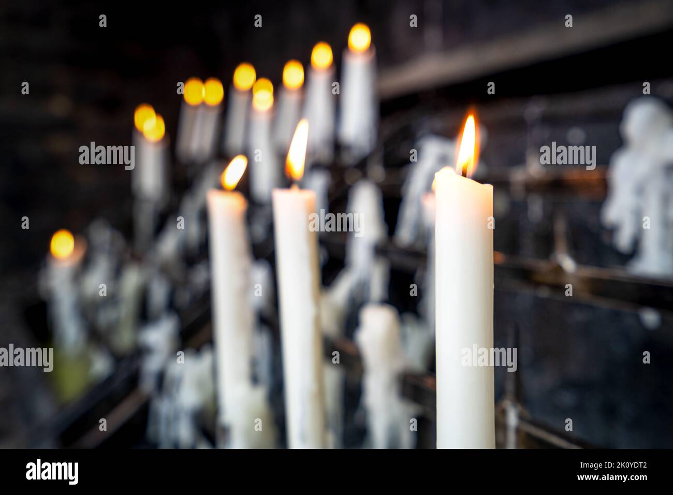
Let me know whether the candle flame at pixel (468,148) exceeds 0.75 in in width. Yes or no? no
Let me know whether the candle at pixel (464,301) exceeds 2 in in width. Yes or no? no
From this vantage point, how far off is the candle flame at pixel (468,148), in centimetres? Depth: 28.8 cm.
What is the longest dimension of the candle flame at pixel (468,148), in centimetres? Approximately 2.5 cm.
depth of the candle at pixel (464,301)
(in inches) 10.8 in or so.
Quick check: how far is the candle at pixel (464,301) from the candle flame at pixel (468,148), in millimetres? Somewhere around 59 mm.
